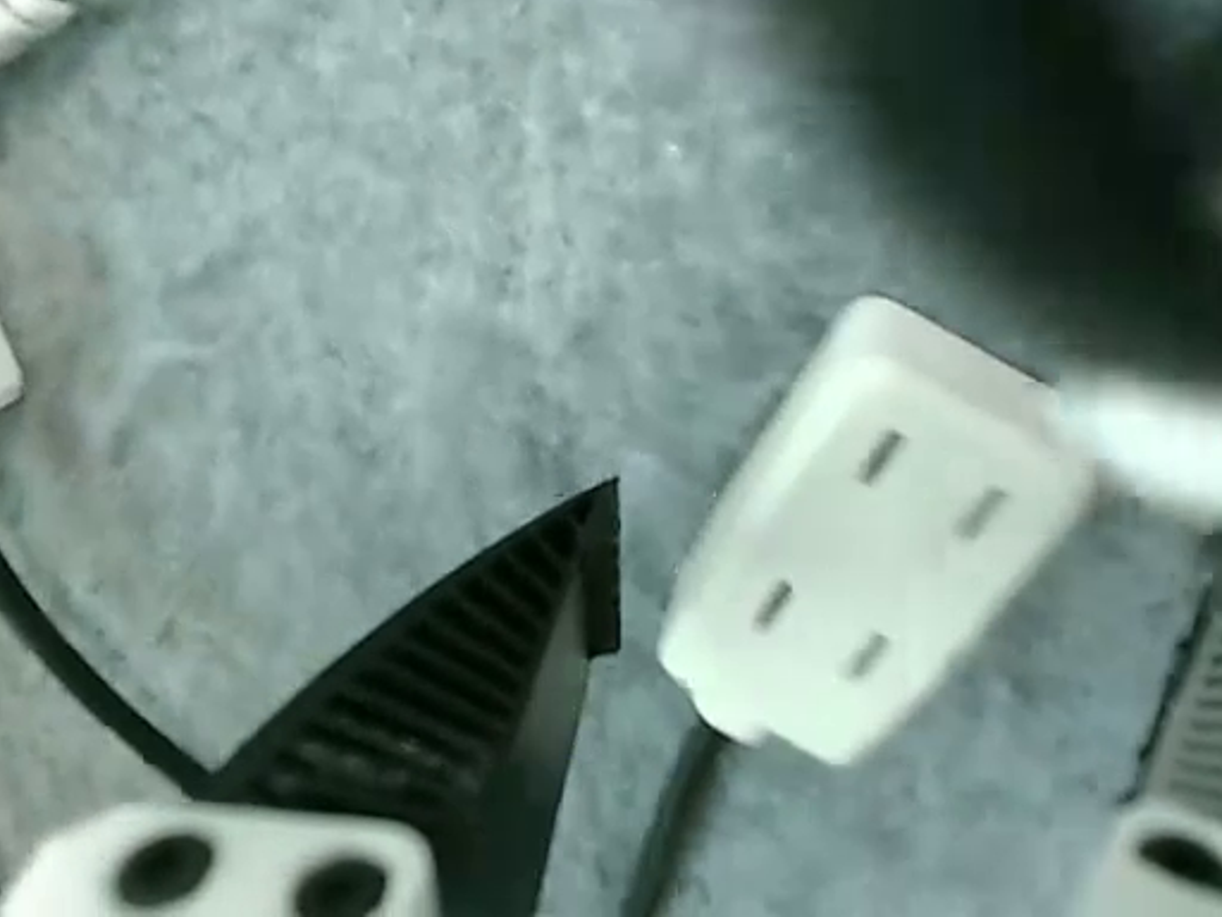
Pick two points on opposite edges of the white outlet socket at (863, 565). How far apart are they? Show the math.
True span: about 5.4 cm
Edges: (747, 744), (998, 360)
Span in the image = sqrt((998 - 747)^2 + (744 - 360)^2) = 459 px
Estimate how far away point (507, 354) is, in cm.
13.2
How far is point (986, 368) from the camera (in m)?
0.12
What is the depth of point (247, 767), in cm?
8.1
